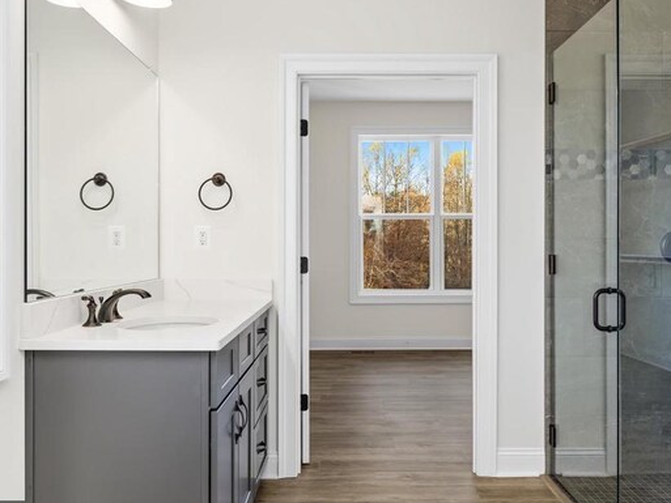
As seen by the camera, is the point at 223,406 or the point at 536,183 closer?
the point at 223,406

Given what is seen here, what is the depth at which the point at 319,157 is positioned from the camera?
20.0 feet

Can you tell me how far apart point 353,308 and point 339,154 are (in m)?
1.68

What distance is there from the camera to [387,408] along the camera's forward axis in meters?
3.99

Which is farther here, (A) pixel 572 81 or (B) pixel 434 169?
(B) pixel 434 169

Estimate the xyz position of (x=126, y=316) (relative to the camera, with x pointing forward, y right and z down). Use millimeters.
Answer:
(2325, -849, 266)

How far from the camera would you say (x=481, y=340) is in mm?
2866

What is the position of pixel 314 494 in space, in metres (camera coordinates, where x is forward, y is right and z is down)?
(2.67, -0.10, 1.15)

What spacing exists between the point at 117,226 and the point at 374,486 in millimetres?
1705

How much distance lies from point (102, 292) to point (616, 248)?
2071 mm

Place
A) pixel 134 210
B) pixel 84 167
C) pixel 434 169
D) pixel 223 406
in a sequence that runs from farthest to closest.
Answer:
pixel 434 169
pixel 134 210
pixel 84 167
pixel 223 406

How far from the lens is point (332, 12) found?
2.87 m

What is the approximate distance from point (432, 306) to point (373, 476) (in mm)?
3457

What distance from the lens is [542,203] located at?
2857mm

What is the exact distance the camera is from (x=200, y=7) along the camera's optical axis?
288 centimetres

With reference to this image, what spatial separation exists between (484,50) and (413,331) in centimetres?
380

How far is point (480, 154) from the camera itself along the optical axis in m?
2.86

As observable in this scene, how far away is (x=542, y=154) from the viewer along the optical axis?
2.86m

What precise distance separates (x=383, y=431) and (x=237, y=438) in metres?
1.68

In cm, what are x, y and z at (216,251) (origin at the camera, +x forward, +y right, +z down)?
(291, -61, 0)

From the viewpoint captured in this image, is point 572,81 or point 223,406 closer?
point 223,406

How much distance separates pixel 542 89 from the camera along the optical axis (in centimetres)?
285

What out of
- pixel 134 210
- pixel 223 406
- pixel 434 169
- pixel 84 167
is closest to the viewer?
pixel 223 406
